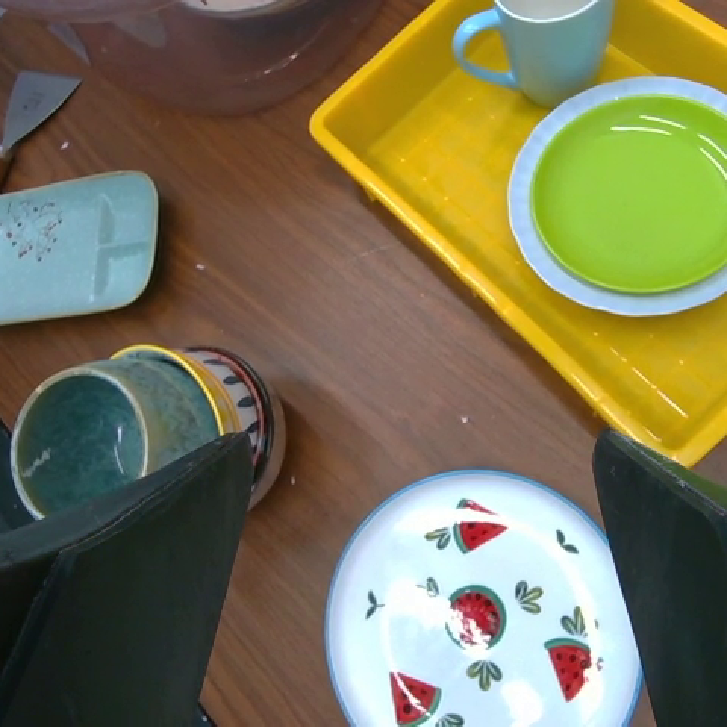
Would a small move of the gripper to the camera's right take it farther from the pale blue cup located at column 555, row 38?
No
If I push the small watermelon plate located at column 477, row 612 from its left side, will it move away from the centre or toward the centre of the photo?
Away from the centre
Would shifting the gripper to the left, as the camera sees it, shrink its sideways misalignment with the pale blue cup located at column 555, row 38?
No
